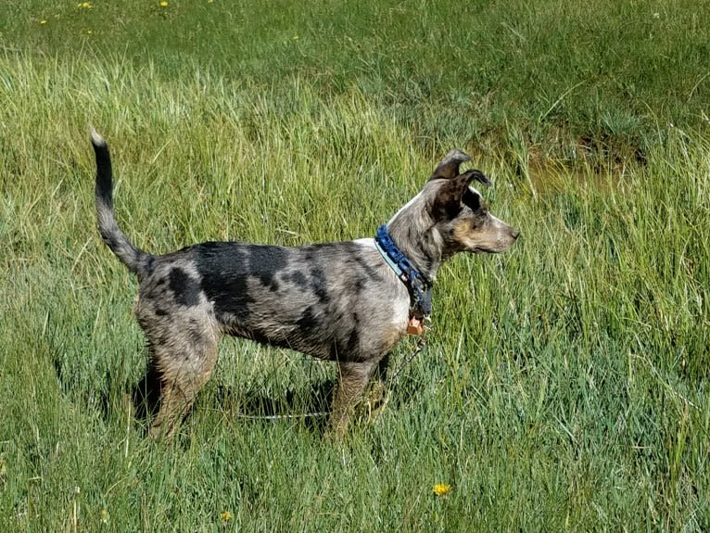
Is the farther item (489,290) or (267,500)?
(489,290)

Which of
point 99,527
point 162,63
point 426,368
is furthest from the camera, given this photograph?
point 162,63

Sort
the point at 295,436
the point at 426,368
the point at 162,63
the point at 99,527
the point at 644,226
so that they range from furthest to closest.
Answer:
the point at 162,63, the point at 644,226, the point at 426,368, the point at 295,436, the point at 99,527

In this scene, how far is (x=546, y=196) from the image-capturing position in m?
7.48

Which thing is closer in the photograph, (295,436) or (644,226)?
(295,436)

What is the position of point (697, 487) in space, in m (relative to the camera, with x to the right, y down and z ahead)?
(1.30, 0.84, 3.70)

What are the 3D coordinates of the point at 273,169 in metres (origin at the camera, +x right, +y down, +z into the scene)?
(-0.58, -0.70, 6.99)

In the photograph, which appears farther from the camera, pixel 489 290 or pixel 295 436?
pixel 489 290

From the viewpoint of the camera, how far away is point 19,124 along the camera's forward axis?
26.1 ft

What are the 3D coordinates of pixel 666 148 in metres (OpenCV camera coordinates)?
(2.34, -0.88, 7.29)

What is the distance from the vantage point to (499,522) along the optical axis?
3396mm

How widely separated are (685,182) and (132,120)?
4.47 meters

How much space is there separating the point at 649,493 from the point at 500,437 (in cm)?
65

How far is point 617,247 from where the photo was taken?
18.5 feet

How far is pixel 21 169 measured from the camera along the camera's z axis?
24.3 feet

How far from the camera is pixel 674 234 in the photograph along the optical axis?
553 centimetres

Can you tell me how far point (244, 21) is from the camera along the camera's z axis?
1205 cm

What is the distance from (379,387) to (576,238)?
6.09ft

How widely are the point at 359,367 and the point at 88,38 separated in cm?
918

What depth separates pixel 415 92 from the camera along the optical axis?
32.2ft

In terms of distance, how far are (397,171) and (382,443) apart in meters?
3.46

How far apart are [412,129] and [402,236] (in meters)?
4.86

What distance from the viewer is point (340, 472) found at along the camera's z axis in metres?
3.79
